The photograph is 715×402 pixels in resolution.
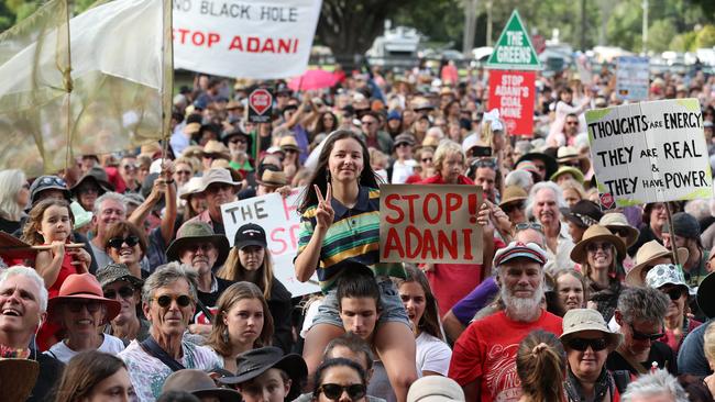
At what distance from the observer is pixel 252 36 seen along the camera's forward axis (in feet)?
119

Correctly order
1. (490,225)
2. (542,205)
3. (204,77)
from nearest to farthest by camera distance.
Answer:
(490,225) → (542,205) → (204,77)

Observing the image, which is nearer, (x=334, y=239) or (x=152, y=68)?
(x=334, y=239)

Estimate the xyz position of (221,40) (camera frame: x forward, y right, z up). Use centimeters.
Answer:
(3575, -155, 184)

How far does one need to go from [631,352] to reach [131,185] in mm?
14164

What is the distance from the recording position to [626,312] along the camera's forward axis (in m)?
17.6

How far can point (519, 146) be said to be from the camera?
37.1 m

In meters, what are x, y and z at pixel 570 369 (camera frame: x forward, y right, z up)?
(16.12, 1.10, -0.87)

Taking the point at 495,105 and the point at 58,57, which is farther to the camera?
the point at 495,105

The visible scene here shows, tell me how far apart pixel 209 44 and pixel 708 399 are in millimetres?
20584

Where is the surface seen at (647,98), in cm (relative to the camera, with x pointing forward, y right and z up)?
(4900, 453, 161)

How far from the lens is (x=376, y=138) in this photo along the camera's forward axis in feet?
137

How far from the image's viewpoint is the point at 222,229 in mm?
24531

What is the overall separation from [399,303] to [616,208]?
8851 millimetres

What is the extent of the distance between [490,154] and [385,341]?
1453 centimetres

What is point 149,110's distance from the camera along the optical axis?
2230 cm

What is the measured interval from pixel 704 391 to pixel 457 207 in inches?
90.5

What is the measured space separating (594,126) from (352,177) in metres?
6.44

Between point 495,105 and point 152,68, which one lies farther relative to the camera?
point 495,105

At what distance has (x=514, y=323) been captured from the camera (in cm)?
1648

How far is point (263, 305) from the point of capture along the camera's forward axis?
1730 centimetres

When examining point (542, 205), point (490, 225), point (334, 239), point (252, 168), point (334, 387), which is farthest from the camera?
point (252, 168)

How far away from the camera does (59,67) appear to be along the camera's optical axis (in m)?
21.0
